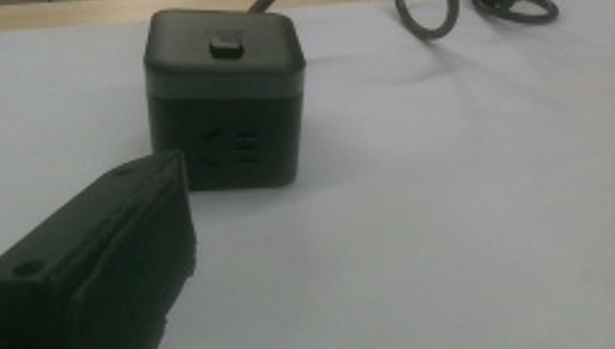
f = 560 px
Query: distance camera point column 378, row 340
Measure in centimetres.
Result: around 18.5 cm
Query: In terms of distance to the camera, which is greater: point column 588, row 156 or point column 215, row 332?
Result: point column 588, row 156
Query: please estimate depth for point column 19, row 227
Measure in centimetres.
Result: around 21.8 cm
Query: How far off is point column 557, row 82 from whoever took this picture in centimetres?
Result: around 34.4 cm
